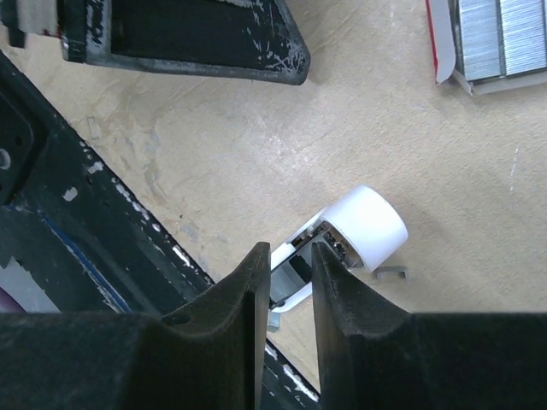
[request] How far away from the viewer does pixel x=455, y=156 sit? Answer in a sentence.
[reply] From the viewpoint of this photo, pixel x=455, y=156 is 14.6 cm away.
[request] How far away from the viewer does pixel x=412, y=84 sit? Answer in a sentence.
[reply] From the viewpoint of this photo, pixel x=412, y=84 is 14.7 cm away.
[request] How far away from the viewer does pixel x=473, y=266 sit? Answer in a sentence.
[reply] From the viewpoint of this photo, pixel x=473, y=266 is 15.2 cm away.
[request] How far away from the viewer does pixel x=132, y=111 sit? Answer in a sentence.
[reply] From the viewpoint of this photo, pixel x=132, y=111 is 21.0 cm away.
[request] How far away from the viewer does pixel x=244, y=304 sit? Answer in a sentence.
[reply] From the viewpoint of this photo, pixel x=244, y=304 is 8.4 cm away.
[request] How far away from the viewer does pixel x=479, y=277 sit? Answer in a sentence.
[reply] From the viewpoint of this photo, pixel x=479, y=277 is 15.1 cm away.
